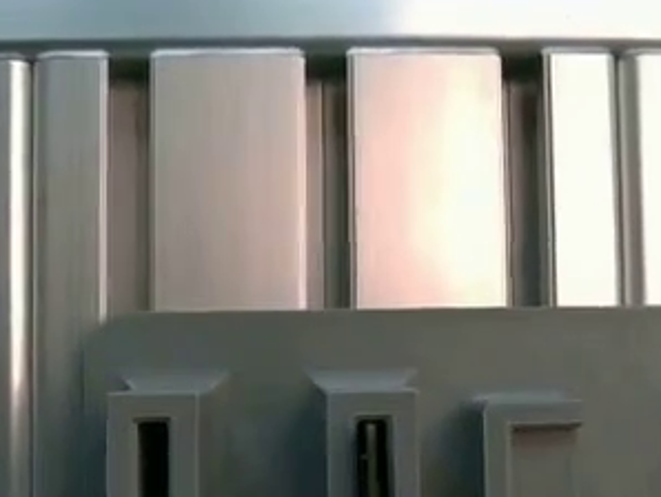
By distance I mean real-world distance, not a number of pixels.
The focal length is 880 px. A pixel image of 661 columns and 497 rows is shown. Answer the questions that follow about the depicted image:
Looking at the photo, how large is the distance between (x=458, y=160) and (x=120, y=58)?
7.1cm

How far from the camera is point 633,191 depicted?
0.183 m

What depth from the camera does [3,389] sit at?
16.7 centimetres

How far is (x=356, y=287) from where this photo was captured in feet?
0.574

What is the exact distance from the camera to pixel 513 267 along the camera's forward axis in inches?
7.12

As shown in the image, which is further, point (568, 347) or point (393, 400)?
point (568, 347)

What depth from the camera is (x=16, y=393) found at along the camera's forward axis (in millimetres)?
167

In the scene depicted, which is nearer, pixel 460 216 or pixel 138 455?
pixel 138 455

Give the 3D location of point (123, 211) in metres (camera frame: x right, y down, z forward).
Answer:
(-0.041, -0.007, 0.174)

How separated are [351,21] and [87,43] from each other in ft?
0.174

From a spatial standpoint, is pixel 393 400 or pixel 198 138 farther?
pixel 198 138

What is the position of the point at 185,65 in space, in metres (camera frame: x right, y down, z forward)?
(-0.029, -0.036, 0.178)

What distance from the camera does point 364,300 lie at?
0.175 meters

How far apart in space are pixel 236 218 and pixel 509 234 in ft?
0.181

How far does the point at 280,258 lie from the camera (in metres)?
0.175

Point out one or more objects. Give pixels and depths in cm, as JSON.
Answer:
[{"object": "holder tray", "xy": [635, 358], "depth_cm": 17.1}]

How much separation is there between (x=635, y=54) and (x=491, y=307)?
0.062 meters

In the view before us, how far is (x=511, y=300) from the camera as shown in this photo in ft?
0.588
